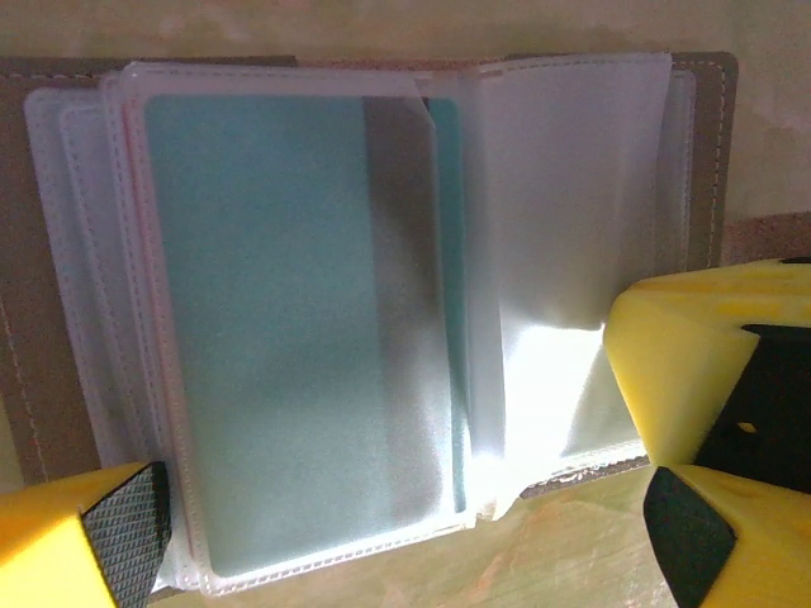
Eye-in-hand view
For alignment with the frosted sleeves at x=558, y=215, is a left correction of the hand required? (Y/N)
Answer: N
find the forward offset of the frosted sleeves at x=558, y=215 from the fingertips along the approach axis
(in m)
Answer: 0.034 metres
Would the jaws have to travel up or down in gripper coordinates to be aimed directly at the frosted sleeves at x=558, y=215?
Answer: up
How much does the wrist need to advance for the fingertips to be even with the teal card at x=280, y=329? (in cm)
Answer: 1.0 centimetres
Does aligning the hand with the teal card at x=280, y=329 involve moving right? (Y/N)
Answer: N
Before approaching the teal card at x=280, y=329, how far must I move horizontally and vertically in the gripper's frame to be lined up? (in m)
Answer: left 0.025 metres, up 0.023 metres
